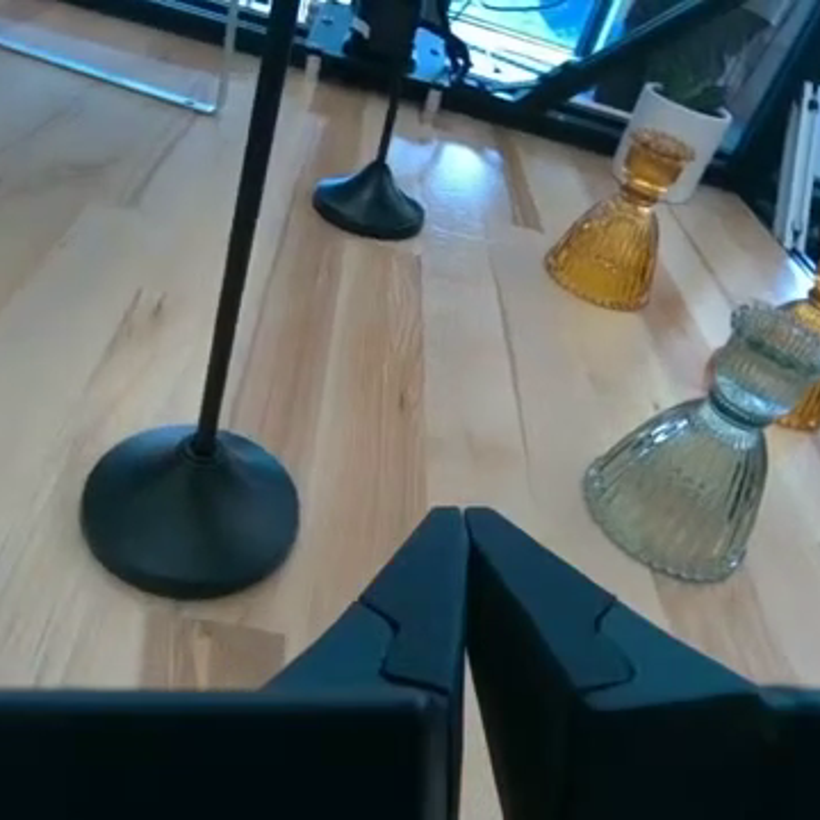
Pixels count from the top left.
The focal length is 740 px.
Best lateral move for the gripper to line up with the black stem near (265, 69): left.
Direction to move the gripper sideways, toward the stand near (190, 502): left.
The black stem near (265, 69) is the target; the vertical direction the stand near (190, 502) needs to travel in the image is up.
